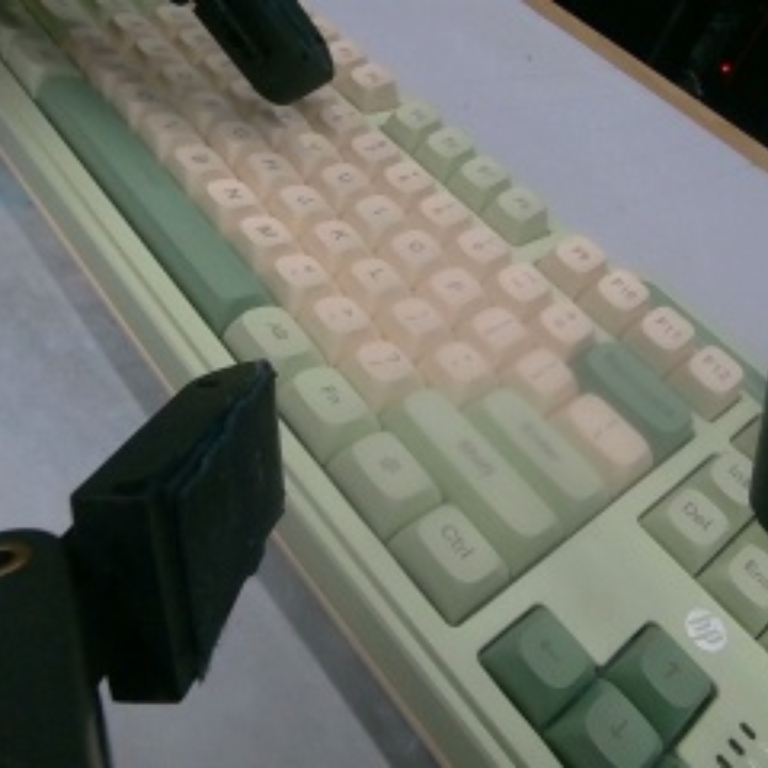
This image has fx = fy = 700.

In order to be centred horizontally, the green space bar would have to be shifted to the right.
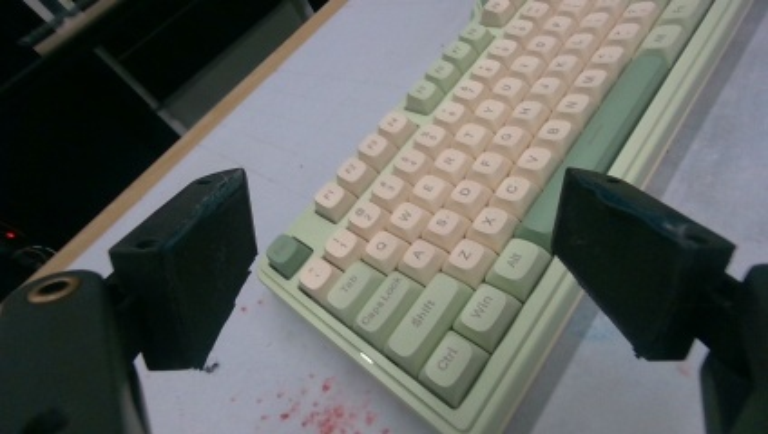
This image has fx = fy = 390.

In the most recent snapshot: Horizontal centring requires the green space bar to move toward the left.
